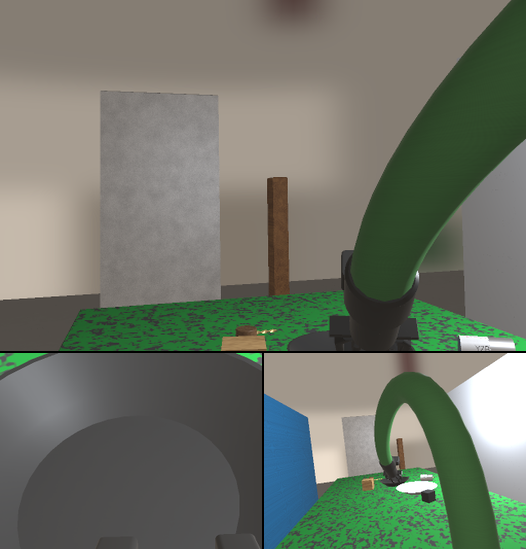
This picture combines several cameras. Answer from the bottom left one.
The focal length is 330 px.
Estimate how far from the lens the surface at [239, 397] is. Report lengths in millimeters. About 140 mm.
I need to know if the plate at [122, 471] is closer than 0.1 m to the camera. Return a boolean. False
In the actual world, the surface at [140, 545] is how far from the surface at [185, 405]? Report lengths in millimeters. Around 69 mm.
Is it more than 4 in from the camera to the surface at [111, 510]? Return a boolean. True
